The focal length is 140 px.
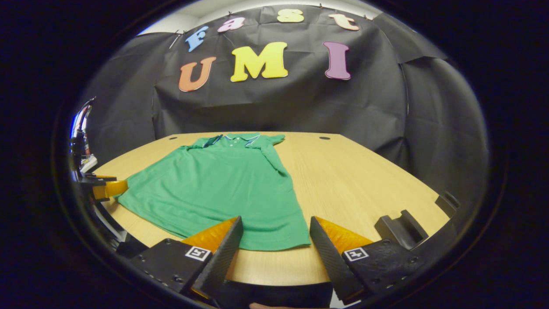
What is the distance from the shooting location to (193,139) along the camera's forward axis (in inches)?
25.39

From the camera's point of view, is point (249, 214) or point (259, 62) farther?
point (259, 62)

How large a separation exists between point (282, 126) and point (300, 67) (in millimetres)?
426

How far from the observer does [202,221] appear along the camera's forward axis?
0.159 m

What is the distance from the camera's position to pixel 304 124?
2.595 ft

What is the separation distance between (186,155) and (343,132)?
81.0 cm

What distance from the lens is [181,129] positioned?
2.843 ft

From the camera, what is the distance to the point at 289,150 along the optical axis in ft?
1.531

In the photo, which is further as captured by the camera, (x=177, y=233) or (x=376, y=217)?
(x=376, y=217)

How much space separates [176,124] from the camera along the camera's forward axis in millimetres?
851

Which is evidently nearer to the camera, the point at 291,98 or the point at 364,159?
the point at 364,159

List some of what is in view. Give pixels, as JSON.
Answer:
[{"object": "black bracket", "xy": [401, 228]}]

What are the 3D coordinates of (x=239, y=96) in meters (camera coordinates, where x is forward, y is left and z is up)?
(0.759, 0.210, 0.398)

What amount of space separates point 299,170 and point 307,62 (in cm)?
72.1

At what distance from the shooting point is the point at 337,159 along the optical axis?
39.3 cm

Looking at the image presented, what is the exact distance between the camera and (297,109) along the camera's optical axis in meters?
0.760

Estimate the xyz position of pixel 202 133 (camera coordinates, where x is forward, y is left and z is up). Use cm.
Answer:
(80.5, 46.0, 15.2)

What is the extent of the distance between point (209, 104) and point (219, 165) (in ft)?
2.149
